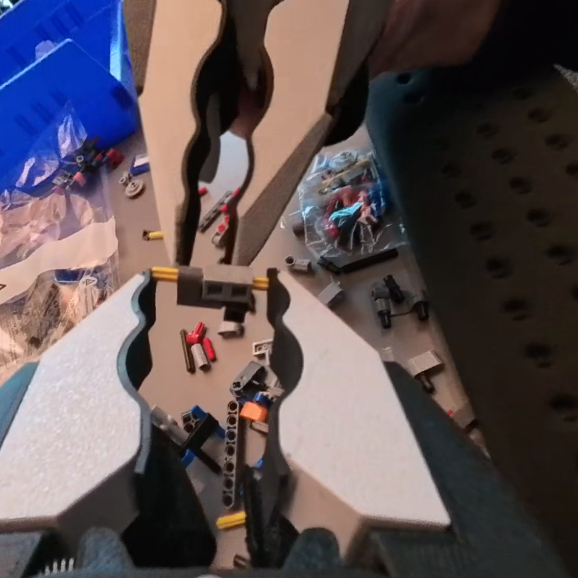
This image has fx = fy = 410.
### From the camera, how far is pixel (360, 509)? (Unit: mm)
64

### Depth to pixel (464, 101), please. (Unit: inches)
10.6

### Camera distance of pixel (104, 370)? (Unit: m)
0.082

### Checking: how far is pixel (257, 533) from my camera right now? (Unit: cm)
18.3

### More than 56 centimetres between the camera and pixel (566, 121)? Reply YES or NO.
NO

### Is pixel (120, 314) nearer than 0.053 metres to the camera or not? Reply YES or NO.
NO

